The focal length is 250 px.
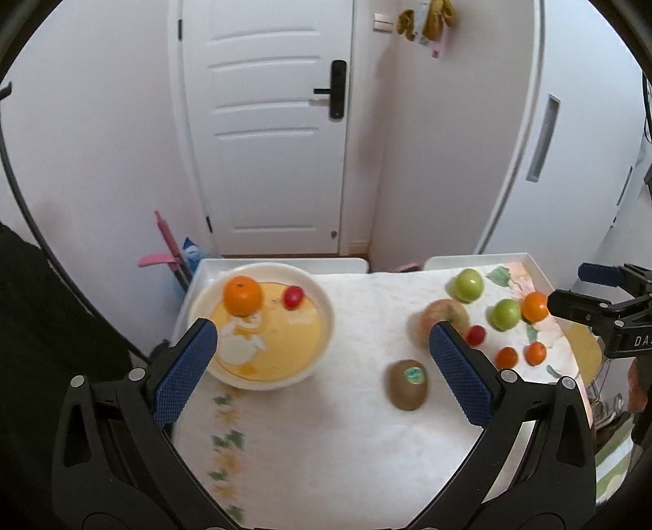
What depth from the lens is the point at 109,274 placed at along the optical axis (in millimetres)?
564

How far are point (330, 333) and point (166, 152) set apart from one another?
1.060 m

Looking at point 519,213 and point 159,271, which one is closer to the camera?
point 519,213

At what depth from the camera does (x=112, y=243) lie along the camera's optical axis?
1.912 ft

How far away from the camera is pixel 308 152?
43.81 inches

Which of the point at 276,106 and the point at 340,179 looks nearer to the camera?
the point at 276,106

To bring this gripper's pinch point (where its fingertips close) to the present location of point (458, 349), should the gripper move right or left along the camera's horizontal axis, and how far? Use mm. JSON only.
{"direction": "right", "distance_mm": 52}

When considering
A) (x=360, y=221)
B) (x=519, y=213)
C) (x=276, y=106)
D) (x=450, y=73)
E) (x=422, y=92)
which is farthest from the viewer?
(x=360, y=221)

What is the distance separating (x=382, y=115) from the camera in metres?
1.003

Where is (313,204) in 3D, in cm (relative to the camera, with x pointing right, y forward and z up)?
(-5.6, 130.6, 23.6)

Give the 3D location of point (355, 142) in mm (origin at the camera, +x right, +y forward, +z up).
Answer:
(142, 1087, 496)

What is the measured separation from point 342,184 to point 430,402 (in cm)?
111.6

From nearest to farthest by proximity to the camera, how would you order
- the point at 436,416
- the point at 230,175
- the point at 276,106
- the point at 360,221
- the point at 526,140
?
the point at 436,416, the point at 526,140, the point at 276,106, the point at 230,175, the point at 360,221

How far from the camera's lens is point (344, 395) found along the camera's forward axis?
26.1 cm

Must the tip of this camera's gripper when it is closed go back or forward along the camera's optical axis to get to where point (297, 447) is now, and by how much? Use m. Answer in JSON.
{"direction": "forward", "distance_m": 0.078}

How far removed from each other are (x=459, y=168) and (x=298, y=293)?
0.496 meters

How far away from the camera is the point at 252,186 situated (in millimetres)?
1207

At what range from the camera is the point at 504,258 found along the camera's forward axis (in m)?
0.410

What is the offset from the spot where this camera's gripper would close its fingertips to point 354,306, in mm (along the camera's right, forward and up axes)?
(45, 232, -49)

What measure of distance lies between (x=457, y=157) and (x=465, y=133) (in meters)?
0.072

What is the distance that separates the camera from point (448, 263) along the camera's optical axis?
40.6 centimetres

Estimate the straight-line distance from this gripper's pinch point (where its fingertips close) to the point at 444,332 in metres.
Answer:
0.063

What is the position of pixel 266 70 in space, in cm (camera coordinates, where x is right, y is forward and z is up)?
(-24.5, 84.1, 75.1)

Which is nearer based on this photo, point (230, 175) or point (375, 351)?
point (375, 351)

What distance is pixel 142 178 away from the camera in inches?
28.70

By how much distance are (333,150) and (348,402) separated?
1073mm

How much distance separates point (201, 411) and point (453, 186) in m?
0.697
